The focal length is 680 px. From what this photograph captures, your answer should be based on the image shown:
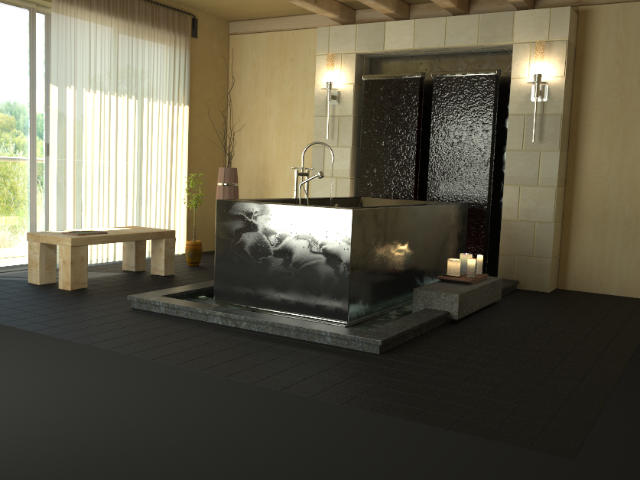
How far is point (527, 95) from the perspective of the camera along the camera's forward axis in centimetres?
586

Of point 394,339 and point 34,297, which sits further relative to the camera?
point 34,297

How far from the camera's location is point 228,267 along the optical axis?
464 centimetres

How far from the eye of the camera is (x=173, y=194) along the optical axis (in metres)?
7.29

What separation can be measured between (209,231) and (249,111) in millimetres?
1458

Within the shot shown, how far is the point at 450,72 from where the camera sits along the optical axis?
6214 millimetres

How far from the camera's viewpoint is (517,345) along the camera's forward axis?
3.97 m

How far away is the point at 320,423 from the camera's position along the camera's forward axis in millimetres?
2617

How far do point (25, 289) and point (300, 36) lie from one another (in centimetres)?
398

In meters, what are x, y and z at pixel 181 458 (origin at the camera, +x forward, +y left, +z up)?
(2.25, 0.46, -0.73)

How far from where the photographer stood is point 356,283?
4.23 m

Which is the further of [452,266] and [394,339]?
[452,266]

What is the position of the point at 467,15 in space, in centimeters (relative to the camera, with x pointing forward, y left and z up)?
(609, -133, 202)

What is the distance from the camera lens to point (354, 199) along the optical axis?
617 cm

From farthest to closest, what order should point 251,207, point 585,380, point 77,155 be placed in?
point 77,155 → point 251,207 → point 585,380

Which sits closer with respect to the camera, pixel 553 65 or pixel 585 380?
pixel 585 380

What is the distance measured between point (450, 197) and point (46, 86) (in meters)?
3.79

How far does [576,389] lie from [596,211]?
10.4 feet

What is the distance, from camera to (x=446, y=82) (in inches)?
246

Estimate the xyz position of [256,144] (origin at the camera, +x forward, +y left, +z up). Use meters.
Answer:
(7.79, 0.73, 1.09)

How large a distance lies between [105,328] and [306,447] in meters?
2.04

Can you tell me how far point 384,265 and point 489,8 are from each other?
10.3 ft

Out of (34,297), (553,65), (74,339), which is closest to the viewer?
(74,339)
